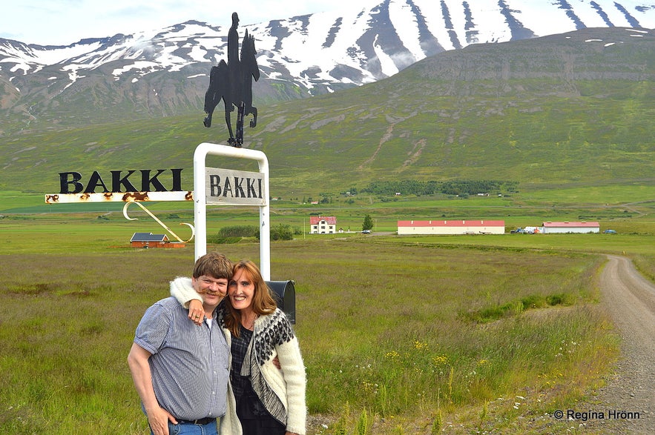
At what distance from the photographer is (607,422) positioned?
7.68 m

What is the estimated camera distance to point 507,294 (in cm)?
2417

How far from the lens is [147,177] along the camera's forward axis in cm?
618

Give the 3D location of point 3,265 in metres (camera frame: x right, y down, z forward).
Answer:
(-18.63, 2.77, 39.75)

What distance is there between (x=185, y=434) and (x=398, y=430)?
3404 millimetres

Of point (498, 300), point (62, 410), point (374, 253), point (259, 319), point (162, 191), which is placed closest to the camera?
point (259, 319)

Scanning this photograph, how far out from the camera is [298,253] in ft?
201

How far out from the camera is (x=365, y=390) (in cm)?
883

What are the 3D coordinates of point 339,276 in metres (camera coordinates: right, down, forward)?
(0.59, 2.93, 34.12)

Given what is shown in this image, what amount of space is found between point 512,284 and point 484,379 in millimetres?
21518

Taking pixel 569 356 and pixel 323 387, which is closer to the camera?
pixel 323 387

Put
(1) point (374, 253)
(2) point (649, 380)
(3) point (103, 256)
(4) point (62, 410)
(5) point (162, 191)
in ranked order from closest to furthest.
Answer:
(5) point (162, 191)
(4) point (62, 410)
(2) point (649, 380)
(3) point (103, 256)
(1) point (374, 253)

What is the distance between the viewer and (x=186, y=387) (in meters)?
4.45

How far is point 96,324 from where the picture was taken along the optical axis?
1638 cm

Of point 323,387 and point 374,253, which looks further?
point 374,253

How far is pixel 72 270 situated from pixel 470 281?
20572mm

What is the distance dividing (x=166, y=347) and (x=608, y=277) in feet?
112

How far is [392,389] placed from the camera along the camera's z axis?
29.0 ft

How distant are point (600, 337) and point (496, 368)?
422 centimetres

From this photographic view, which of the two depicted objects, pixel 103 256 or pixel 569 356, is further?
pixel 103 256

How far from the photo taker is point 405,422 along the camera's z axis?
789cm

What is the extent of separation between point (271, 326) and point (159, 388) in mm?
821

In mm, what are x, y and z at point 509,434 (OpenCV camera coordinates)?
(1899, 2261, 7195)
